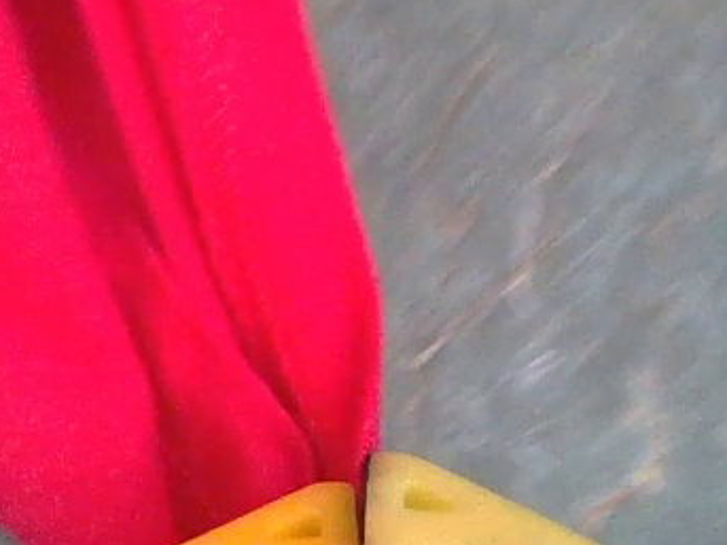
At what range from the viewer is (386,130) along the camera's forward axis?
239mm

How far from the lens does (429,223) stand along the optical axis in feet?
0.77

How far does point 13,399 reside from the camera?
0.513 ft

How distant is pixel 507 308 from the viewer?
239mm

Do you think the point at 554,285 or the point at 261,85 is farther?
the point at 554,285

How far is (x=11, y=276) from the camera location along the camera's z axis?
0.16m

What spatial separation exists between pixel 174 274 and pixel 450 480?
10.0cm

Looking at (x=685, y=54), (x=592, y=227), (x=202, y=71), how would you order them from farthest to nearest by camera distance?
(x=685, y=54), (x=592, y=227), (x=202, y=71)

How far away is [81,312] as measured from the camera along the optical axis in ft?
0.55

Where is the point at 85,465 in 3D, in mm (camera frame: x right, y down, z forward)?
(-52, 36, 159)

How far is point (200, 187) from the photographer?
18.0 centimetres

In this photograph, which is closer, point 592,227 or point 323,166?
point 323,166

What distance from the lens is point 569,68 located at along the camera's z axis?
28.8 centimetres

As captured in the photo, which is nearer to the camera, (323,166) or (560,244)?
(323,166)

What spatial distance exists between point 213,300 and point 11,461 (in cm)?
4.9

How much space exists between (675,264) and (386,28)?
124 mm

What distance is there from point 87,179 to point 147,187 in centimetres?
1.2

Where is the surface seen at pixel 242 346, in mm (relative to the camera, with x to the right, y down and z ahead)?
(-25, 15, 176)

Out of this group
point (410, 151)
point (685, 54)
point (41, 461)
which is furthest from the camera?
point (685, 54)

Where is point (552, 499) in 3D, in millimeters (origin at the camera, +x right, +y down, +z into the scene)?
(49, 59, 225)

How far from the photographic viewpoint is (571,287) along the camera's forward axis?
25.3cm

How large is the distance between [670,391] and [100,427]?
0.569 feet
